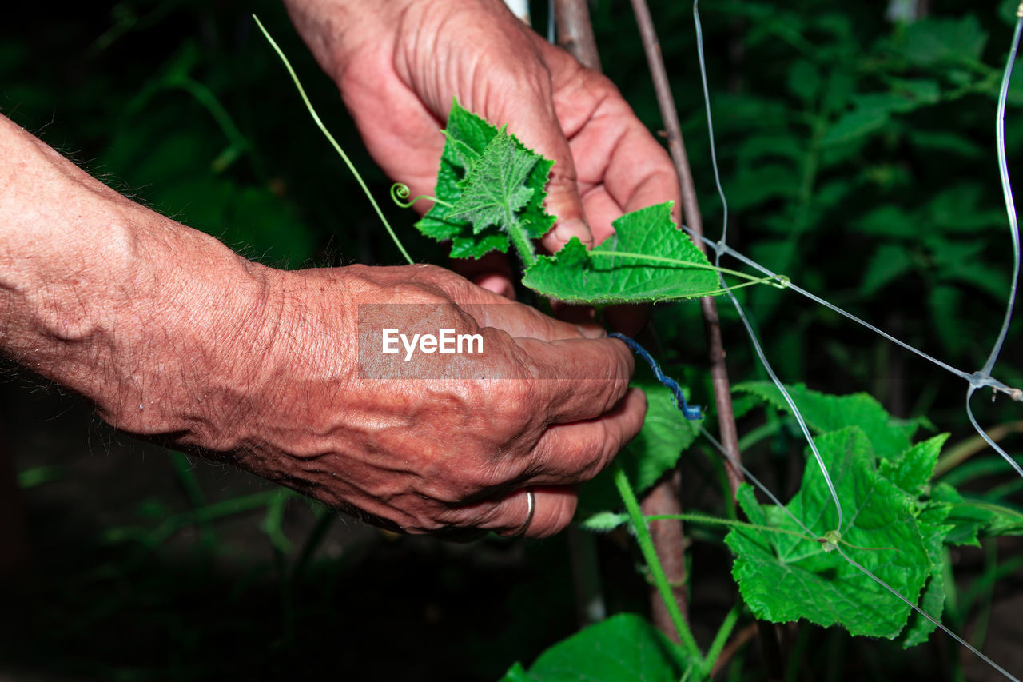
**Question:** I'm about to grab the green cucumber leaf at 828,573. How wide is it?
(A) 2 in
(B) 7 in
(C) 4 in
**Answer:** (A) 2 in

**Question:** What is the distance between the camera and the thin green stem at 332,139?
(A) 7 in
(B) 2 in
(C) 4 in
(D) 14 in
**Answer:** (D) 14 in

